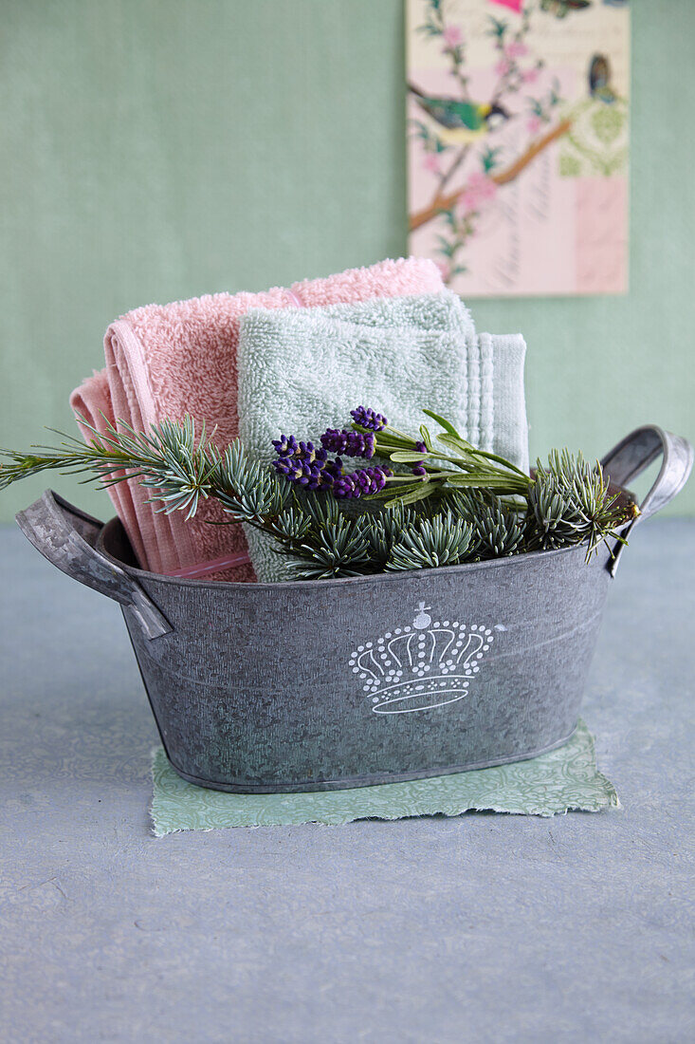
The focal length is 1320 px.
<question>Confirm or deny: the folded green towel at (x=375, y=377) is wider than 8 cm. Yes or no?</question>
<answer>Yes</answer>
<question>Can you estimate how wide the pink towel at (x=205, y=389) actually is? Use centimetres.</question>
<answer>19.9 cm</answer>
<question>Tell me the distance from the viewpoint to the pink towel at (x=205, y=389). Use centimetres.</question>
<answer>69.0 cm</answer>
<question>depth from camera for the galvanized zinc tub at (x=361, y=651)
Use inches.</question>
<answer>26.0 in</answer>
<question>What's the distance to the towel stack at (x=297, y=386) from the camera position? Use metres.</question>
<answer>0.671 m</answer>
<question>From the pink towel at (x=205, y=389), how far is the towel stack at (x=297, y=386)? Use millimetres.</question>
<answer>52 mm</answer>
